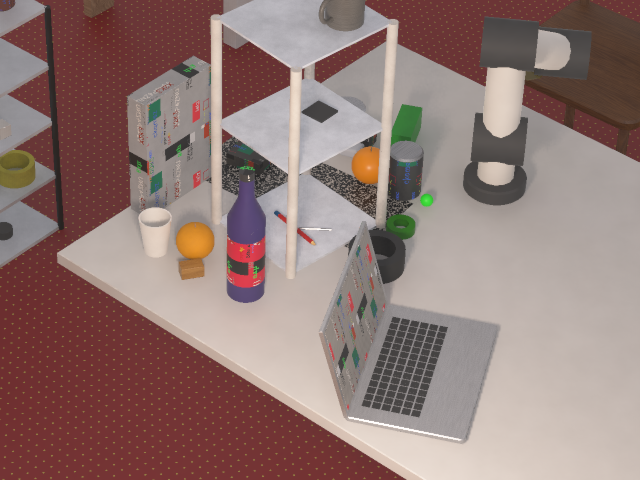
Q: Depth estimate for the laptop at (401, 356), please. Spell it out.
A: thirteen feet
Q: For this image, determine the depth of the box at (170, 135). Spell it out.
A: fourteen feet
Q: Give the depth of the point at (58, 431) relative to the camera. Spell it out.
A: sixteen feet
Q: How much distance separates the camera from the block at (407, 124)? Spell it out.
A: fifteen feet
Q: Range to the can at (405, 170)? Spell it out.
A: fourteen feet
Q: How far away does the point at (348, 37) sit from the point where this was shot? Spell it out.
A: thirteen feet
Q: i need the depth for the point at (291, 250)
Spell it out.
A: thirteen feet
Q: Give me the depth of the point at (520, 193). Spell it out.
A: fourteen feet
